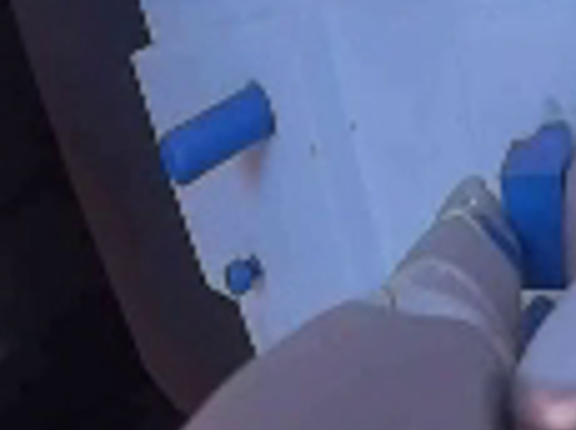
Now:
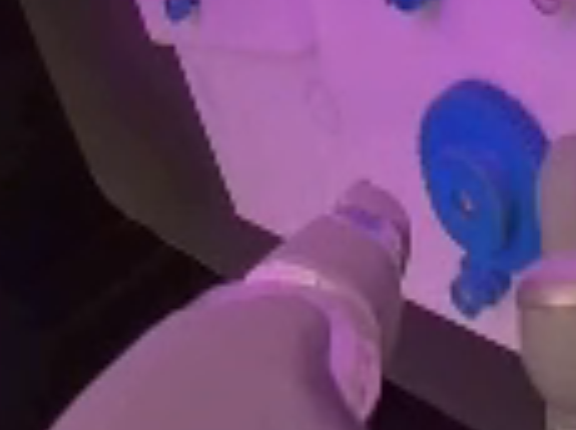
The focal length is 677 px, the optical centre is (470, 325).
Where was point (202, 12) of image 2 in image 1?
[266, 285]
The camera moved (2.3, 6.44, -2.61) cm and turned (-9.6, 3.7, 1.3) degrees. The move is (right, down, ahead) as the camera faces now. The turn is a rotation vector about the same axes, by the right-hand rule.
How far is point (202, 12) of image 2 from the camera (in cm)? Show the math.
Match in image 1: (266, 285)
Lens distortion: too large to triangulate
Depth by eye ≈ 29.2 cm
